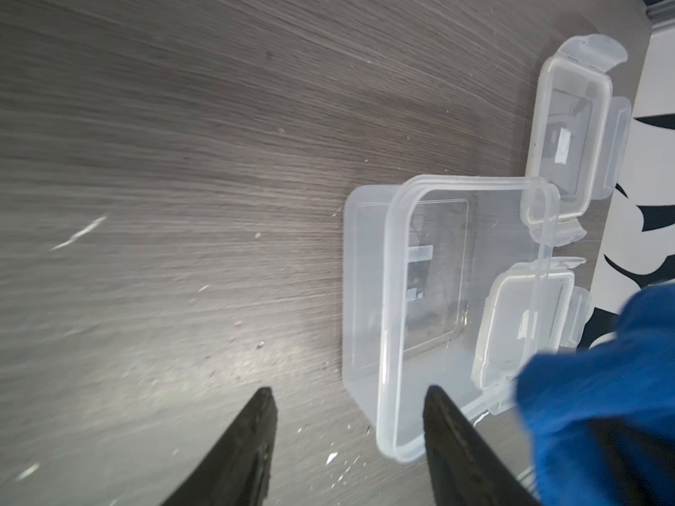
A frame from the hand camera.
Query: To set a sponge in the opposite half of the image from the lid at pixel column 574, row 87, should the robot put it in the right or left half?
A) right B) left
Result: B)
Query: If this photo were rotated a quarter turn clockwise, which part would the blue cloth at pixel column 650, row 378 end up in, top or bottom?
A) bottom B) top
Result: A)
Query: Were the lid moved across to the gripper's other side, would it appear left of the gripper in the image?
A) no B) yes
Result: B)
